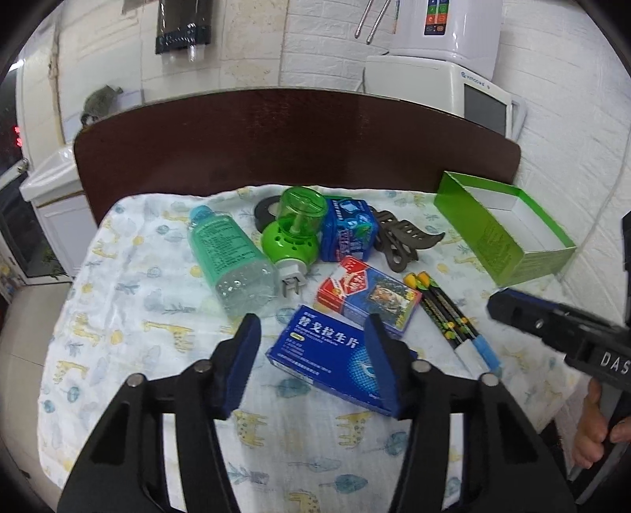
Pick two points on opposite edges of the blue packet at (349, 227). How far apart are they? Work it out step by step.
Physical size ≈ 6.4 cm
Edges: (348, 255), (351, 198)
Apparent size = sqrt((351 - 348)^2 + (255 - 198)^2) = 57 px
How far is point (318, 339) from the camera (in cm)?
17.8
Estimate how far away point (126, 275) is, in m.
0.219
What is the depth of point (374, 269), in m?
0.241
